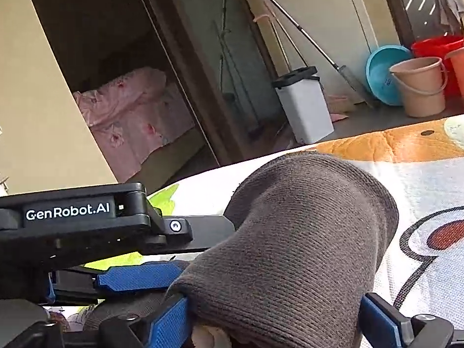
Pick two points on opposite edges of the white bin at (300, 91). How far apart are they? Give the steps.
True size ~ 22.6 cm
Opposite edges: (285, 113), (324, 98)
Size in pixels = sqrt((324 - 285)**2 + (113 - 98)**2) = 42 px
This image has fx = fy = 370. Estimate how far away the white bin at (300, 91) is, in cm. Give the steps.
Depth = focal length * true size / size in pixels = 370 * 22.6 / 42 = 199.1 cm
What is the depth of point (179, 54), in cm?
147.7
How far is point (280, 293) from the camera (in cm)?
11.6
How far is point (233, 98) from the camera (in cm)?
213.8
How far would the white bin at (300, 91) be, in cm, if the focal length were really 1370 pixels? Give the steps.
Depth = focal length * true size / size in pixels = 1370 * 22.6 / 42 = 737.2 cm
